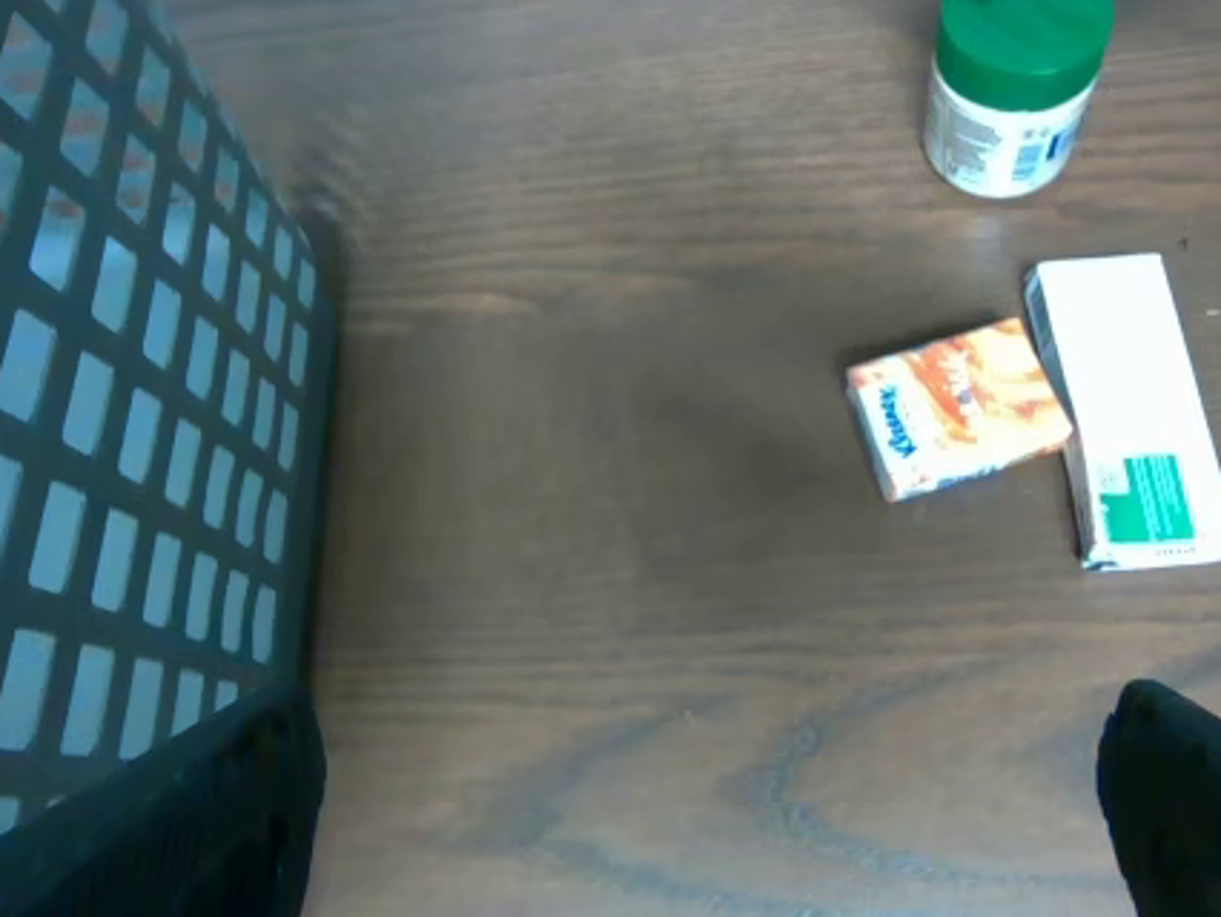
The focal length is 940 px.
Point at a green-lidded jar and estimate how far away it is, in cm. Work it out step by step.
Location: (1030, 4)
Opposite edges: (939, 48), (1086, 97)
Size in the image = √((1086 - 939)² + (97 - 48)²) = 155 px
Physical size ≈ 6.2 cm
Depth = focal length · physical size / size in the image = 940 · 6.2 / 155 = 37.6 cm
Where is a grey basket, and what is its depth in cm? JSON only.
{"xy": [61, 325], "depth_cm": 23.7}
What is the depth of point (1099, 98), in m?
0.45
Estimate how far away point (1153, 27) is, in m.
0.46
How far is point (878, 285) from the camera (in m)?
0.42
